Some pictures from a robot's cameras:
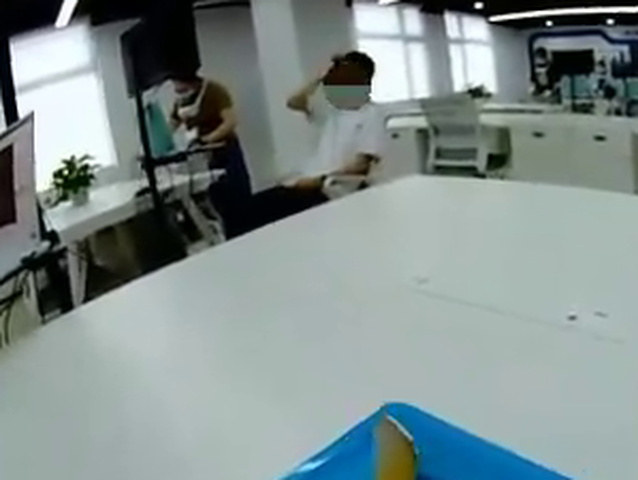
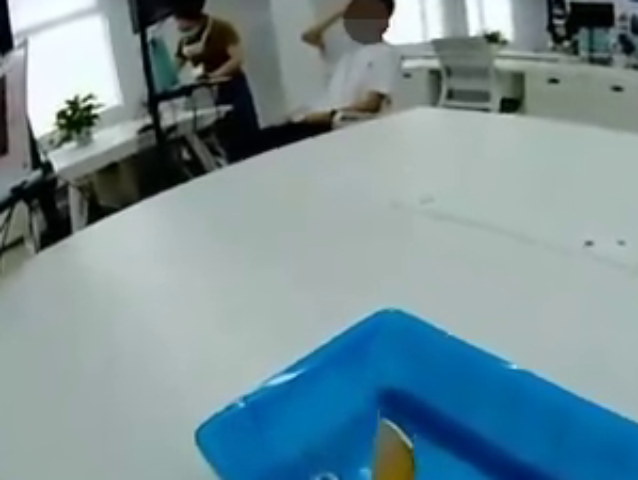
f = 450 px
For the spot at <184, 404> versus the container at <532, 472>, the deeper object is the spot at <184, 404>.
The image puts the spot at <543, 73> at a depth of 83.0 inches.
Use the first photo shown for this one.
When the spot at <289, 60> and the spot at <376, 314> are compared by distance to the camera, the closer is the spot at <376, 314>.
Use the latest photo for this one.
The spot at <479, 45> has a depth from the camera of 91.8 inches.
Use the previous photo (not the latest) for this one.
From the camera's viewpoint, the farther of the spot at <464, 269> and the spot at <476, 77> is the spot at <476, 77>.
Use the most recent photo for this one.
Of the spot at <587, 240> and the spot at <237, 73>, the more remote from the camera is the spot at <237, 73>.
